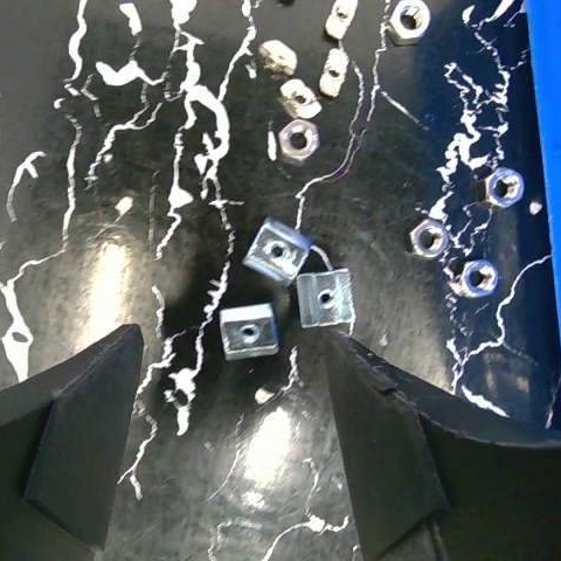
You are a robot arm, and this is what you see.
Q: Would a right-to-left scan of this photo reach the small hex nut at (x=505, y=184) before the silver nut at (x=299, y=134)?
A: yes
Q: After img = np.fliplr(img), which side of the small hex nut at (x=505, y=184) is the silver nut at (x=299, y=134) on, right or left?
A: right
